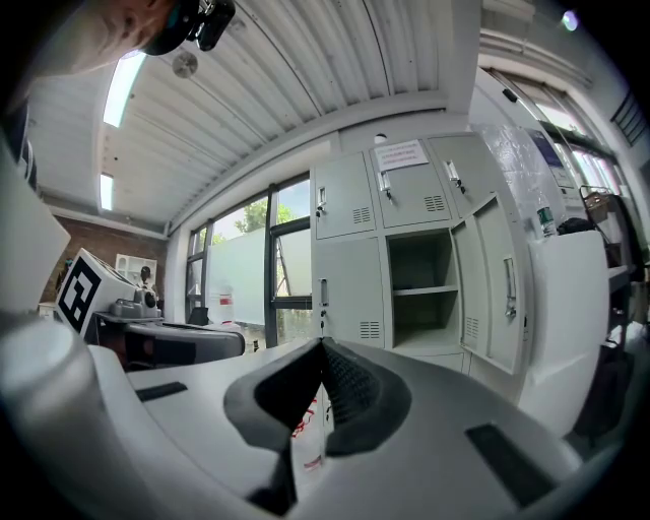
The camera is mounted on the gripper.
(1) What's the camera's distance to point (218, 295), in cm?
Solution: 127.0 cm
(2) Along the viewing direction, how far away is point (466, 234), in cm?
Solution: 38.8 cm
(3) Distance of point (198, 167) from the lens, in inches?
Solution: 64.8 in
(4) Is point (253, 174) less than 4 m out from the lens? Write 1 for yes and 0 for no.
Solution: 1
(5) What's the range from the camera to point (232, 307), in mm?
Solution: 1347 mm
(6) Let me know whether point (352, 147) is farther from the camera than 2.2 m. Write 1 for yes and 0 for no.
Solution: 0
